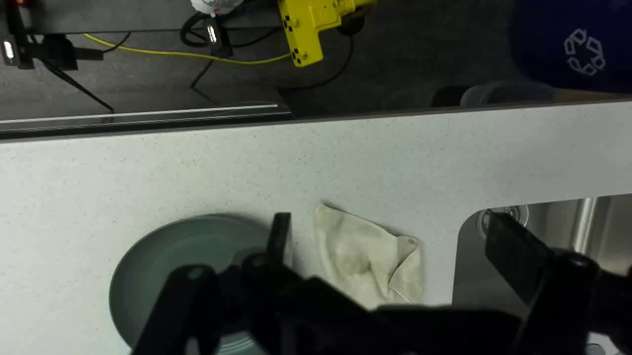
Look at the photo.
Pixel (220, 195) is 0.0 centimeters above the counter.
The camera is 46.9 centimeters above the counter.
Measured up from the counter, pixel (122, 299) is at 2.1 centimeters.
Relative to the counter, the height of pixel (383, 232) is 1.7 centimeters.
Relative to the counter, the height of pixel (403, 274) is 2.0 centimeters.
